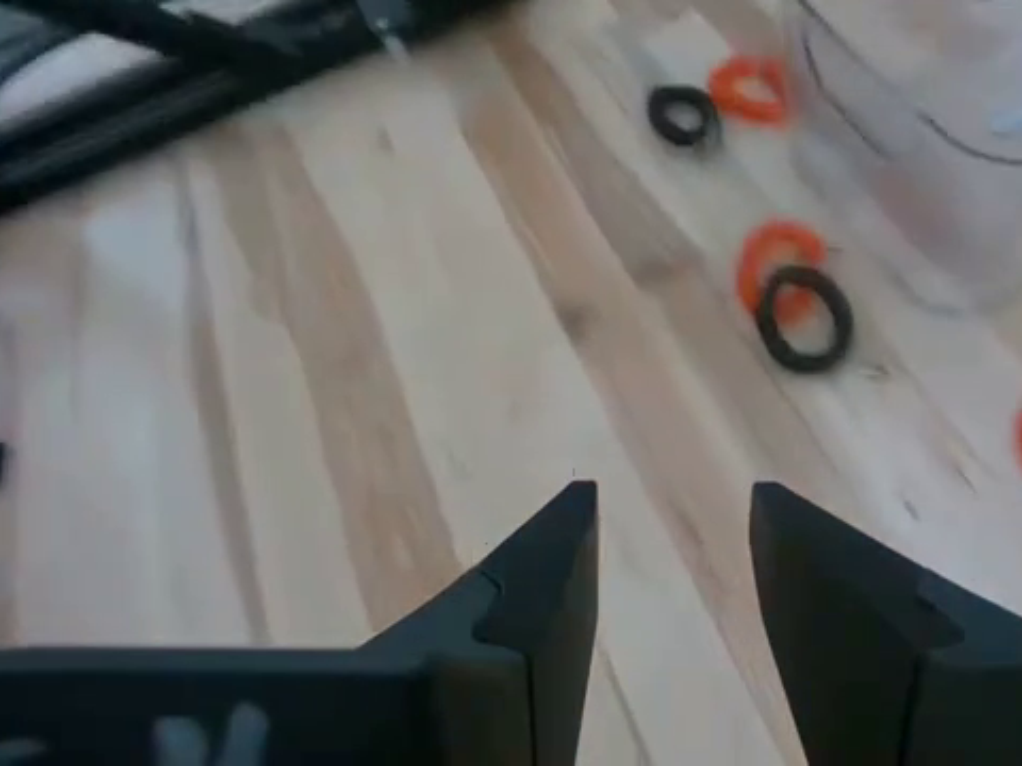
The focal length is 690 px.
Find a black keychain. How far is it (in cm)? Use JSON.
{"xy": [803, 277], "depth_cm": 32.3}
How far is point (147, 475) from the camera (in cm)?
35.4
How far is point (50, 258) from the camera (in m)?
0.447
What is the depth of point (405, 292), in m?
0.383
